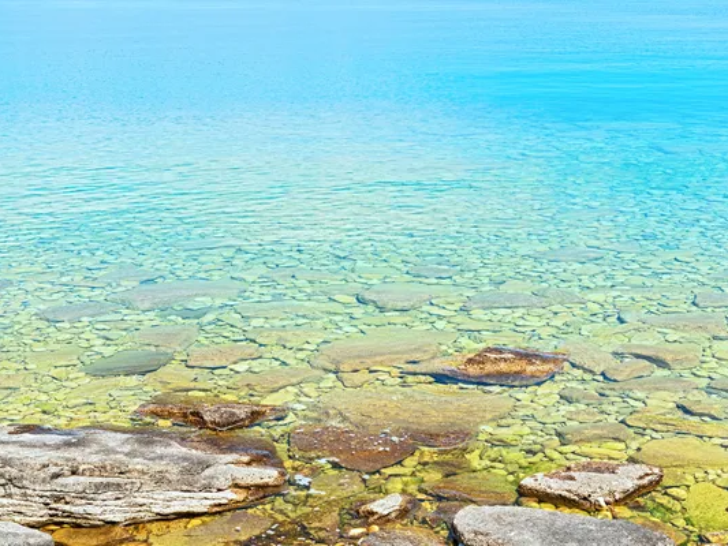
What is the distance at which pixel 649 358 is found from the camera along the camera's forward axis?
897 cm

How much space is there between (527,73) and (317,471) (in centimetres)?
3114

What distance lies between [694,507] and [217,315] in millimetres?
5502

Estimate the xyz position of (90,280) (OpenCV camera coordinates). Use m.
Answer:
(-3.07, 0.08, 11.90)

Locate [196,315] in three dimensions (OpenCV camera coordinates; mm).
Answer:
(-1657, 424, 10459)

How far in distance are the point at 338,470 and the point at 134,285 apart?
5581mm

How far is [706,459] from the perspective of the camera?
22.6ft

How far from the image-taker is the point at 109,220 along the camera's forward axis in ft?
49.0

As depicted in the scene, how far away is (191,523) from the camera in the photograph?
5923 mm

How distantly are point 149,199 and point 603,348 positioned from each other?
9183mm

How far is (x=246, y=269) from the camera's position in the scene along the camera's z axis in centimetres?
1223

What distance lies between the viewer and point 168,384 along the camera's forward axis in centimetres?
852

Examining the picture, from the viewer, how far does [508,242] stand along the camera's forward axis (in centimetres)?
1336

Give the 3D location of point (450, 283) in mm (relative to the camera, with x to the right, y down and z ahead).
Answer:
(928, 111, 11472)

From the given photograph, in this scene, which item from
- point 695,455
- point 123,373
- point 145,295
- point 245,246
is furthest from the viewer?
point 245,246

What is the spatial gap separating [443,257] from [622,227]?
2.97 m

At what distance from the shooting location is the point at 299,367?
889 centimetres

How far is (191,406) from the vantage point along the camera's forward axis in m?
7.69

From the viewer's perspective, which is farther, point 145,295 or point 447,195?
point 447,195

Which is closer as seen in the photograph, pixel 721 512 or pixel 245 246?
pixel 721 512

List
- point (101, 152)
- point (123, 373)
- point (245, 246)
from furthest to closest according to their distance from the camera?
point (101, 152)
point (245, 246)
point (123, 373)

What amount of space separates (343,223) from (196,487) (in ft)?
29.0

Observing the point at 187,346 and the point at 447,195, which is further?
the point at 447,195
